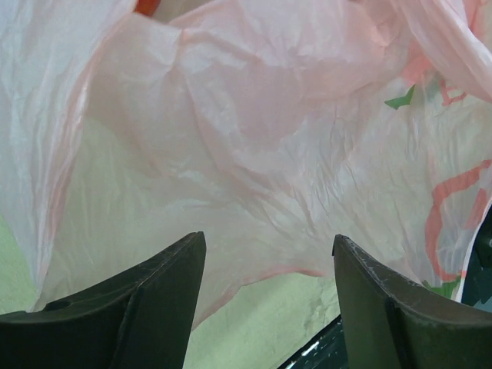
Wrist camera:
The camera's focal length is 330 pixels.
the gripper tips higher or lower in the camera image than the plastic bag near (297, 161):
Lower.
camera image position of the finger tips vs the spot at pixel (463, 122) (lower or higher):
Lower.
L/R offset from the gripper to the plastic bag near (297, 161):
Right 1.7 cm.
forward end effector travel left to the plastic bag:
9.0 cm.
